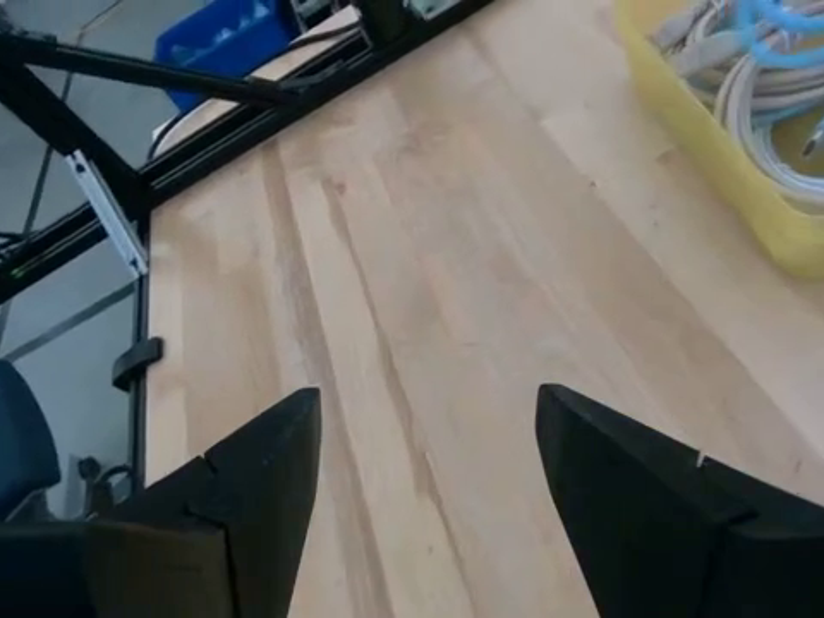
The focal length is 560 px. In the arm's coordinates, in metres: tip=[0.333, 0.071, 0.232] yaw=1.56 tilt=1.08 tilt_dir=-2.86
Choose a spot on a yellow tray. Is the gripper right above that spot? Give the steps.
Yellow tray: at (819, 246)
Going straight down, the gripper lands at: (621, 603)
Gap right in the picture ≈ 0.145 m
Gap up in the picture ≈ 0.155 m
Picture right, in the arm's axes = (cos(yaw), sin(yaw)) = (cos(1.56), sin(1.56)) = (0.011, 1.000)
Picture up, in the arm's axes = (-sin(yaw), cos(yaw)) = (-1.000, 0.011)
Move = gap right × picture right + gap up × picture up = 0.145 × (0.011, 1.000) + 0.155 × (-1.000, 0.011) = (-0.153, 0.147) m
New position = tip + move = (0.333, 0.071) + (-0.153, 0.147) = (0.180, 0.218) m
Distance to move = √((-0.153)² + 0.147²) = 0.212 m
Lined up (within 0.02 m)? 0.212 ≥ 0.02, so no
